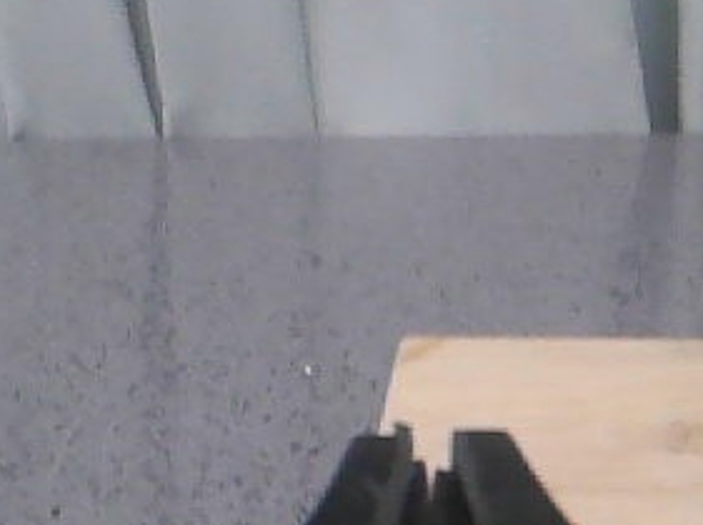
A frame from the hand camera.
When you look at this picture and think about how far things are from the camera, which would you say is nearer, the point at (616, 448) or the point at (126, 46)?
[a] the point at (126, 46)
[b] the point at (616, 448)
b
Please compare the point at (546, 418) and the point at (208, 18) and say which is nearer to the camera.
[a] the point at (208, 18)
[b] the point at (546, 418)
b
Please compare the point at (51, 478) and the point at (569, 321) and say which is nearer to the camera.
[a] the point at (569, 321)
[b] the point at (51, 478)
b
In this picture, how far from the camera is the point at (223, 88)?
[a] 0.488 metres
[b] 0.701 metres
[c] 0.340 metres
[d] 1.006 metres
b
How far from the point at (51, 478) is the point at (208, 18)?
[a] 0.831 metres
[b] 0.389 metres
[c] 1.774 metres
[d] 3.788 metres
b
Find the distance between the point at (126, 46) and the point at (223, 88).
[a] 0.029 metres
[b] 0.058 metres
b
